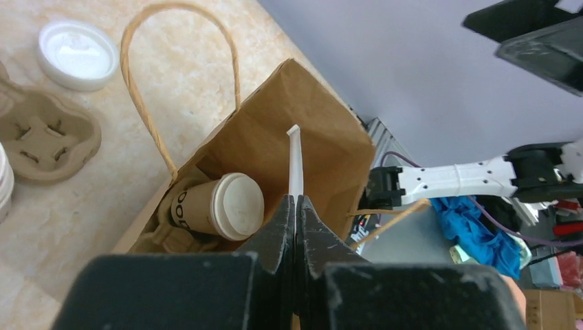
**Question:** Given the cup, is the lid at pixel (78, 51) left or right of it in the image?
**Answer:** left

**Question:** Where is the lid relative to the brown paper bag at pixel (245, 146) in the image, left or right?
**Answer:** left

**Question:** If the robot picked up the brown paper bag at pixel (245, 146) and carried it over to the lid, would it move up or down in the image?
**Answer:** up

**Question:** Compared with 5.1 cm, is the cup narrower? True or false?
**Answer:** false

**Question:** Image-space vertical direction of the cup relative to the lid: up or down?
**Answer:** down

